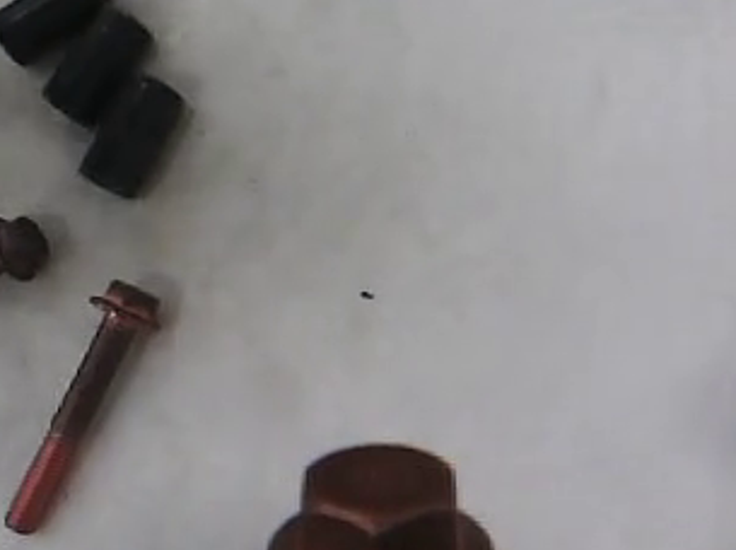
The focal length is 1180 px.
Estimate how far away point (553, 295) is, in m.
0.30
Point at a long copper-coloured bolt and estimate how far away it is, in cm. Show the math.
Pixel: (131, 312)
Edge pixels: (4, 523), (139, 289)
Apparent size = sqrt((139 - 4)^2 + (523 - 289)^2) = 270 px
Real size ≈ 7.1 cm
Distance = focal length * real size / apparent size = 1180 * 7.1 / 270 = 31.0 cm
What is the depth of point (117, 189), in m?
0.33
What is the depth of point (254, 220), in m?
0.33
